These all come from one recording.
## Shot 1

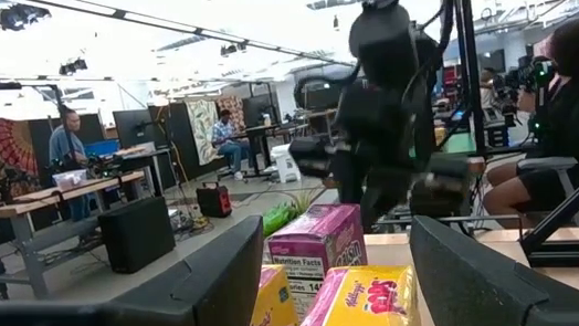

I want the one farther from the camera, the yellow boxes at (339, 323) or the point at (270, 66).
The point at (270, 66) is deeper.
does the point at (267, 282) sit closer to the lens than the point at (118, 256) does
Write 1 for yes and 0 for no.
1
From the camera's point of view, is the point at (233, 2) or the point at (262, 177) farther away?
The point at (262, 177), I'd say.
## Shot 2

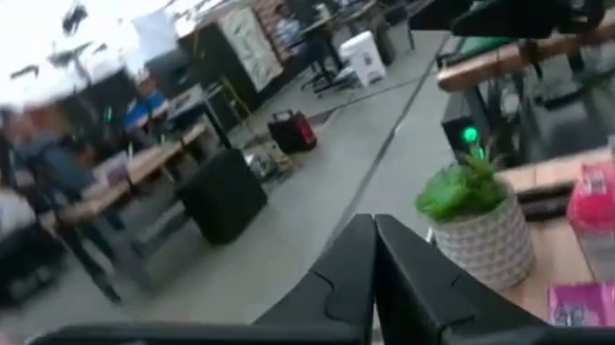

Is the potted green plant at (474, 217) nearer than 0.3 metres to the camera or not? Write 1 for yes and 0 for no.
0
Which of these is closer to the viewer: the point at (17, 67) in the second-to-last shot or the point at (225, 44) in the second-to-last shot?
That would be the point at (17, 67) in the second-to-last shot.
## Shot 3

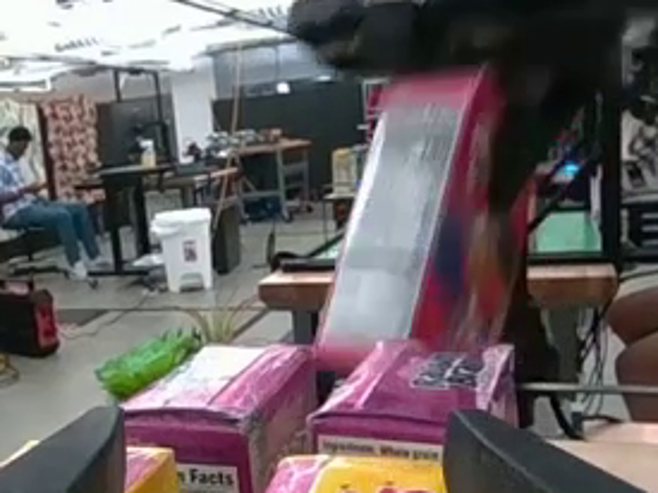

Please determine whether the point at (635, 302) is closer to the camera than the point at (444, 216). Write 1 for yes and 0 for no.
0
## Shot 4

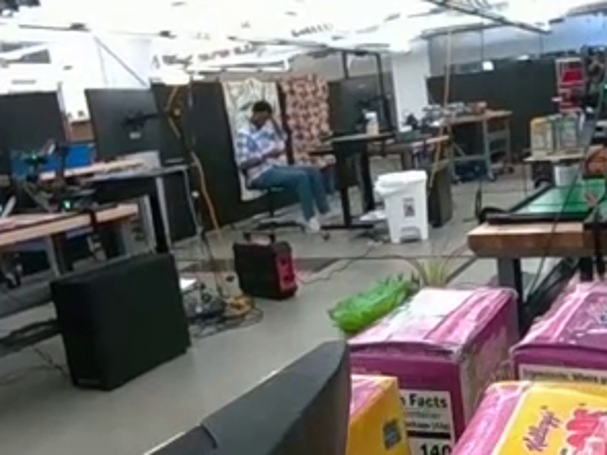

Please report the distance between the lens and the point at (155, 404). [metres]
The camera is 3.42 metres from the point at (155, 404).
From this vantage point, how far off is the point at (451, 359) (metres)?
I'd estimate 0.22 metres.
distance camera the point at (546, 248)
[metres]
1.69 metres from the camera.
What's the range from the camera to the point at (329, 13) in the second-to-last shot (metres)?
Estimated at 0.37 metres.
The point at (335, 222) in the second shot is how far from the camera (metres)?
I'd say 3.28 metres.
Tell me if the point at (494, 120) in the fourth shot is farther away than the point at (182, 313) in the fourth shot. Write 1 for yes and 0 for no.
1
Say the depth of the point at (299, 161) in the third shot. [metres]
5.84 metres or so.
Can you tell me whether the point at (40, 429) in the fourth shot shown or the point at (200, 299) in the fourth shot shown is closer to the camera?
The point at (40, 429) in the fourth shot shown.
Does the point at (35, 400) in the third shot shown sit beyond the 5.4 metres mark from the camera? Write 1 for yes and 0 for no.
0
